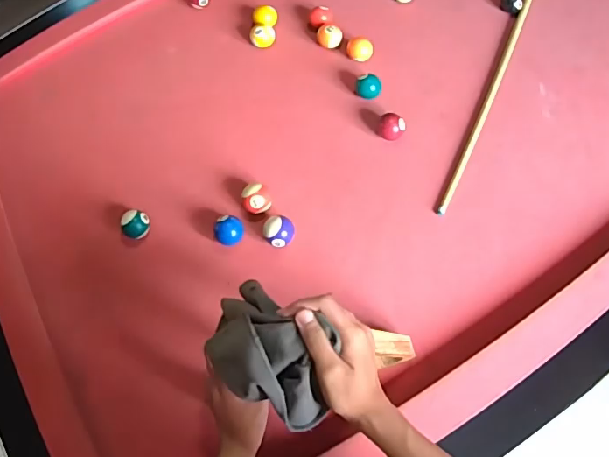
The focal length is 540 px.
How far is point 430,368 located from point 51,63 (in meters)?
0.90

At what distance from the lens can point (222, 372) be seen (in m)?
0.51

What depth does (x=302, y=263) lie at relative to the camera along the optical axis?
0.79 metres

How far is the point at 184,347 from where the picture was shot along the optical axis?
28.90 inches

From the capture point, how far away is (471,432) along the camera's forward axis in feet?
2.12

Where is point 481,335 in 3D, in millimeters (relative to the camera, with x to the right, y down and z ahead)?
(252, 147, 720)

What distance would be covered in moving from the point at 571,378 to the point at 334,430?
341 millimetres

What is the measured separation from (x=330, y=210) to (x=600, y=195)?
45.8cm

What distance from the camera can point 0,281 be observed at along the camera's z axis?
0.76 metres

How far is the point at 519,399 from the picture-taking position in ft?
2.17

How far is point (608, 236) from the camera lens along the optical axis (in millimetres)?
769

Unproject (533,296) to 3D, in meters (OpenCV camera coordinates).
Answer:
(0.343, 0.097, 0.745)

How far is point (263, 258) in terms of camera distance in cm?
79.2

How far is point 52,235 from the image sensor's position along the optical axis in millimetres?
839

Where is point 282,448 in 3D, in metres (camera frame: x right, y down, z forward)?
(-0.026, 0.276, 0.639)
